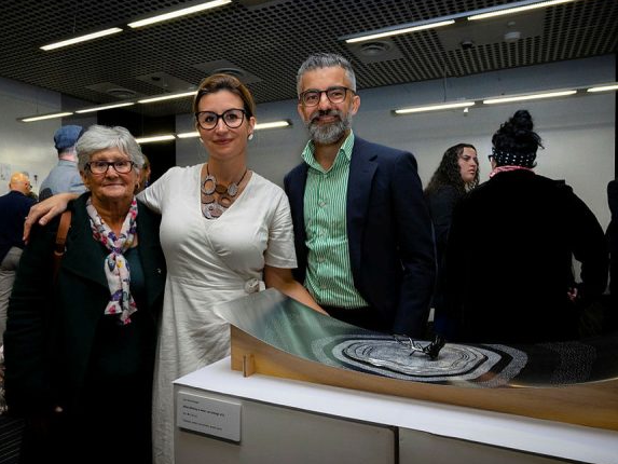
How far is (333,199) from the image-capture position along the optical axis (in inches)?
55.6

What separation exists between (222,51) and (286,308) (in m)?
5.79

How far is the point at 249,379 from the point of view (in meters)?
0.90

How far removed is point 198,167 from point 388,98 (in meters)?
7.13

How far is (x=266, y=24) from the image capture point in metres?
5.41

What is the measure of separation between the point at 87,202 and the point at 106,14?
183 inches

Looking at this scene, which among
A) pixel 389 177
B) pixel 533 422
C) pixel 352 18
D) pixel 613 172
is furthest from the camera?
pixel 613 172

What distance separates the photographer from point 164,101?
8.70m

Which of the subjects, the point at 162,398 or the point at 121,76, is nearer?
the point at 162,398

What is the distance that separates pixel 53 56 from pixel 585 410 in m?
7.40

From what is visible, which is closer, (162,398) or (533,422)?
(533,422)

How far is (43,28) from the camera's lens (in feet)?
18.1

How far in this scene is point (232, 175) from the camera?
1.46 metres

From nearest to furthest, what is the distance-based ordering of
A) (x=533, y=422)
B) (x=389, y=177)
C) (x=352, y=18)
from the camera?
(x=533, y=422), (x=389, y=177), (x=352, y=18)

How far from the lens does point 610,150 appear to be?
22.5ft

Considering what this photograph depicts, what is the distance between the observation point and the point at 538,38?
20.1 ft

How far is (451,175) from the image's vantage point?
3.37 meters

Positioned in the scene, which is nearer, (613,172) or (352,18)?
(352,18)

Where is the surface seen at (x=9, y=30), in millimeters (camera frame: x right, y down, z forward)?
(-3596, -2410, 5544)

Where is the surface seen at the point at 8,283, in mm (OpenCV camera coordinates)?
(-2409, 410, 3702)

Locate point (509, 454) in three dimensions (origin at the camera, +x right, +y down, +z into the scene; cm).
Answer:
(26, 29, 63)

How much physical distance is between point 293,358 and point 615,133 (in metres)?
7.52

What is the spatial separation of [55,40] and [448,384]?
5.05 m
